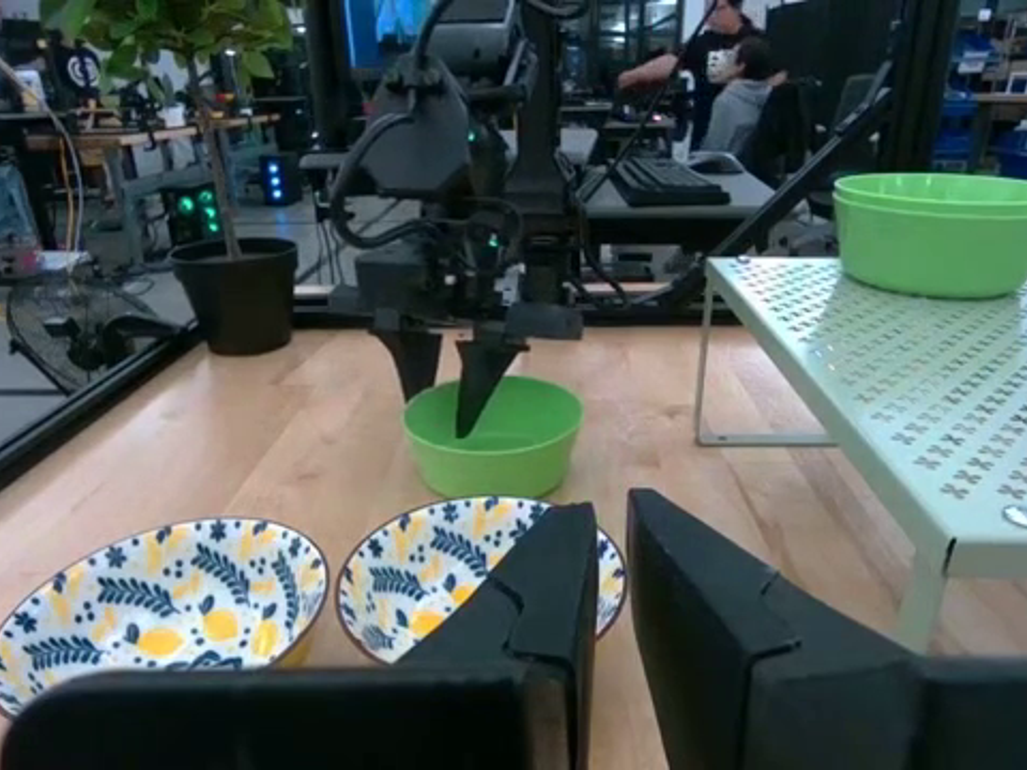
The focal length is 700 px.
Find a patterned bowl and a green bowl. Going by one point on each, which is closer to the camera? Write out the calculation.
Patterned bowl: at (193, 597), depth ≈ 32.0 cm
Green bowl: at (929, 255), depth ≈ 35.5 cm
Compare the depths: 32.0 < 35.5
Answer: patterned bowl
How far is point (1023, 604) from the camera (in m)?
0.356
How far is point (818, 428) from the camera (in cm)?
53.4
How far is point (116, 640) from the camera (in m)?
0.300
